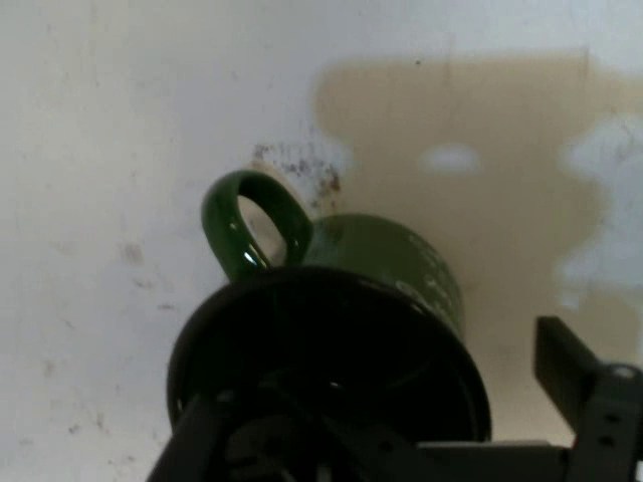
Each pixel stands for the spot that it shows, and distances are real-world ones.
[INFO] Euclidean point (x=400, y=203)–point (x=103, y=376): 6.1 inches
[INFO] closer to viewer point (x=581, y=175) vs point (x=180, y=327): point (x=581, y=175)
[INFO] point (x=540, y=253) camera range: 8.5 inches
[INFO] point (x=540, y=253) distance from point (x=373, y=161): 2.6 inches
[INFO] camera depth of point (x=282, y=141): 8.8 inches
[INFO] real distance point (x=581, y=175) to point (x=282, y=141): 4.1 inches
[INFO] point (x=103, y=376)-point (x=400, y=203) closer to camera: point (x=400, y=203)
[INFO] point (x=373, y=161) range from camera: 8.6 inches
